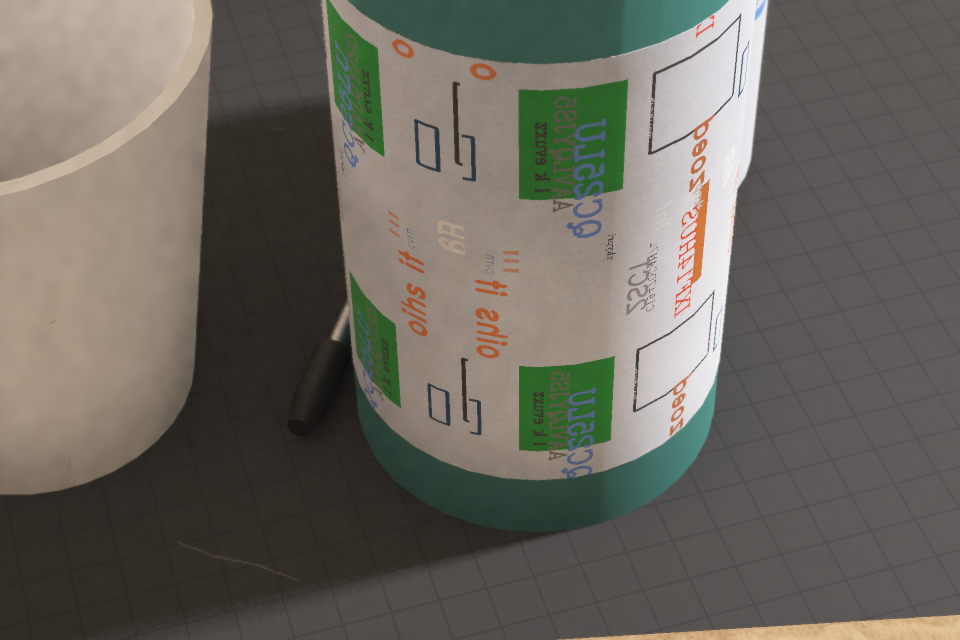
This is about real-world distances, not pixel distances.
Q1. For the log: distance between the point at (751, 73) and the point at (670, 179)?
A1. 0.095 m

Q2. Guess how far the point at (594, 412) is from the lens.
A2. 0.350 m

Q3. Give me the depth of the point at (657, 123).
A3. 0.307 m

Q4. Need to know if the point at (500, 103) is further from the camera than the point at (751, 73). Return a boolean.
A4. false

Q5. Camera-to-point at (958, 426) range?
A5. 0.388 m

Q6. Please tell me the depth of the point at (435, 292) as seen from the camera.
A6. 0.333 m

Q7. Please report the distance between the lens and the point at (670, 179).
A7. 0.318 m

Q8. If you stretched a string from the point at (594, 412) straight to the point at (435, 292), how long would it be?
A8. 0.038 m

